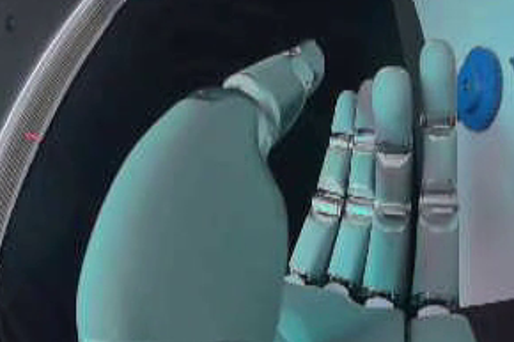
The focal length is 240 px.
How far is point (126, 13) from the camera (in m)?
1.33
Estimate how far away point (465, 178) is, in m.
0.19
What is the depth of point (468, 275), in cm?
15.9
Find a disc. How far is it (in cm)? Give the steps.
Location: (479, 85)
Edge pixels: (480, 46), (480, 132)
Size in pixels = 132 - 46 = 86 px
Real size ~ 6.0 cm
Depth = focal length * real size / size in pixels = 240 * 6.0 / 86 = 16.7 cm
